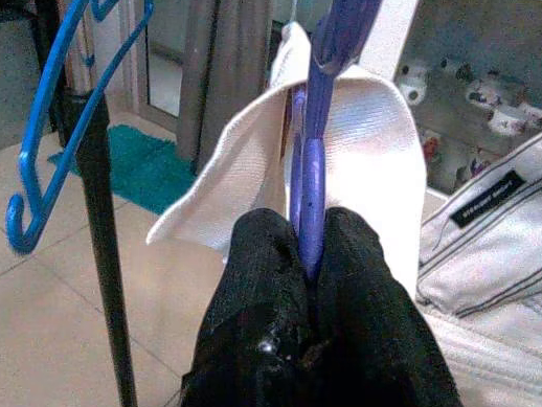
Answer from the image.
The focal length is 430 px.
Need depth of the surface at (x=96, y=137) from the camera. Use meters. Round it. 0.33 meters
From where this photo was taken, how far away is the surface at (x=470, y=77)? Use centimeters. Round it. 68 centimeters
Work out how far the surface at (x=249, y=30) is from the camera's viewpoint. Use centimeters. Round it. 101 centimeters
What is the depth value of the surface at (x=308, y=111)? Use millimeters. 85 millimeters
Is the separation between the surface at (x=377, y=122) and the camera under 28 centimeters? yes
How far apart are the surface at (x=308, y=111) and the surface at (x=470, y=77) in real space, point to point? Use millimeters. 694 millimeters
